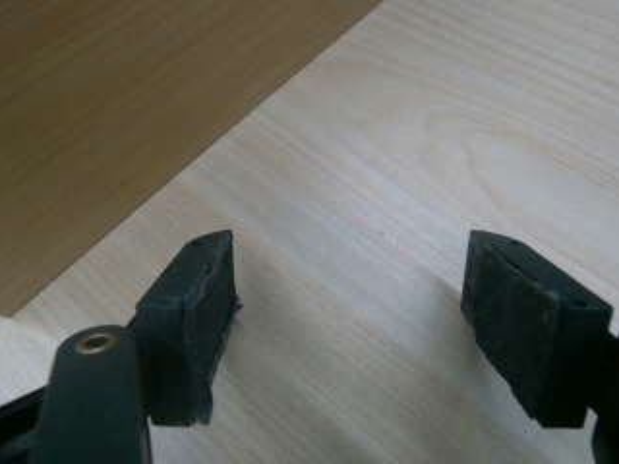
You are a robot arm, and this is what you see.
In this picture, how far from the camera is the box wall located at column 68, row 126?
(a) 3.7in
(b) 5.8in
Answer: (a)
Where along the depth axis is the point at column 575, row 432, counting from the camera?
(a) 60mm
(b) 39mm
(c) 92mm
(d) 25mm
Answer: (c)
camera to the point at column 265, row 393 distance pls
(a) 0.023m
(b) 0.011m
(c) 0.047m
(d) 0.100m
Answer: (d)
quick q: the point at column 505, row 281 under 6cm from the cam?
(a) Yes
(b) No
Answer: (b)
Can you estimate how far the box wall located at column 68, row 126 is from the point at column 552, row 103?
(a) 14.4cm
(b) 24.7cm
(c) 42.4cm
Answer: (a)
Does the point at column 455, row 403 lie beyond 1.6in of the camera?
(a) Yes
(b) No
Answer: (a)
